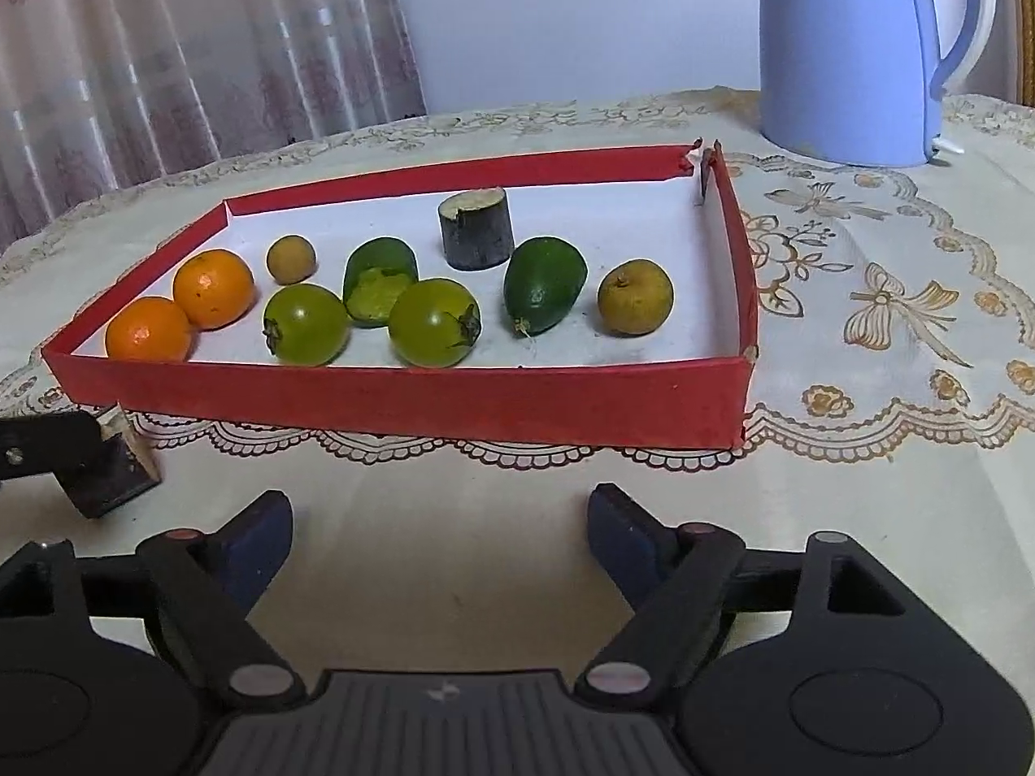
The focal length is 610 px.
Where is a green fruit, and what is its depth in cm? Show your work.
Location: (548, 270)
Edge pixels: (506, 270), (574, 303)
Span in the image = sqrt((574 - 506)**2 + (303 - 270)**2) = 76 px
True span ~ 2.9 cm
Depth = focal length * true span / span in the image = 610 * 2.9 / 76 = 23.3 cm
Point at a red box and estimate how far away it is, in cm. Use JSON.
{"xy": [610, 194], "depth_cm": 31.2}
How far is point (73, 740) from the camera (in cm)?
4.1
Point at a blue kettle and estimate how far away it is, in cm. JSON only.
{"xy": [854, 73], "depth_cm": 30.7}
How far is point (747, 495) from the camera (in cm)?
15.4
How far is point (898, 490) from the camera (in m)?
0.137
